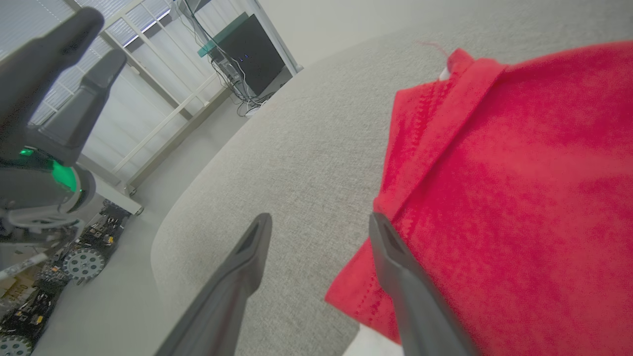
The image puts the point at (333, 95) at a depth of 11.5 inches.
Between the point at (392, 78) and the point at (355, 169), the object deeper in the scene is the point at (392, 78).
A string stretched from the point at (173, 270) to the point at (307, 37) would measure 34.6 inches.
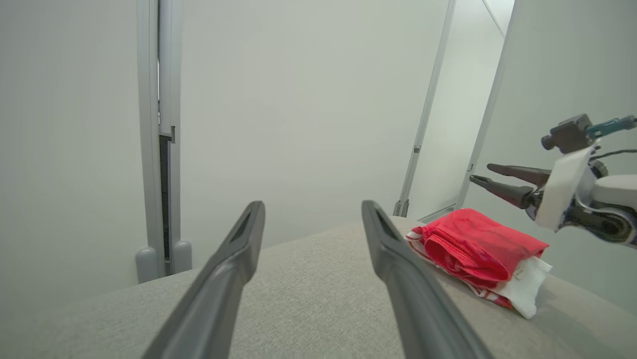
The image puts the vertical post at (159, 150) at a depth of 19.3 inches.
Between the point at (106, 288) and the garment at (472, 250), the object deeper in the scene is the point at (106, 288).
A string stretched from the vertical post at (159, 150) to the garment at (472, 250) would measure 22.9 inches.
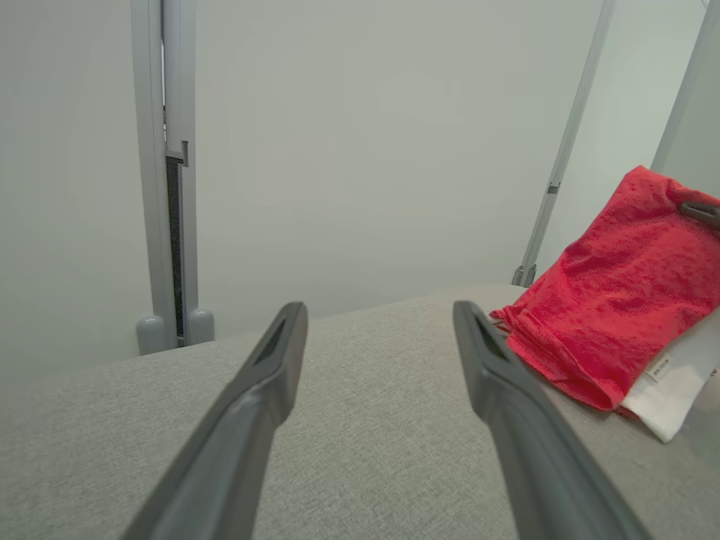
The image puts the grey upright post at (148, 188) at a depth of 20.8 inches.
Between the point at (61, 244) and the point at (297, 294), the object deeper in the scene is the point at (297, 294).
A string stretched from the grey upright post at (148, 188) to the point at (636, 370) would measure 23.9 inches.
